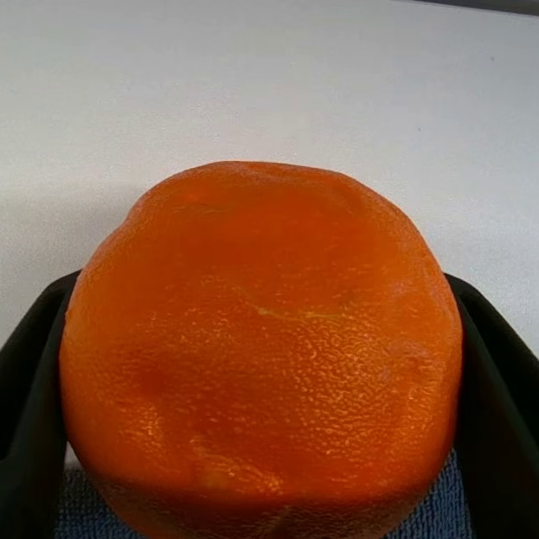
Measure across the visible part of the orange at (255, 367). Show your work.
Real size ≈ 6.5 cm
Edge pixels: (60, 367), (460, 367)
Size in the image = 460 - 60 = 400 px
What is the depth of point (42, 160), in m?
0.157
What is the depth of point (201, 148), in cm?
16.1
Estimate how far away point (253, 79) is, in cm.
16.3
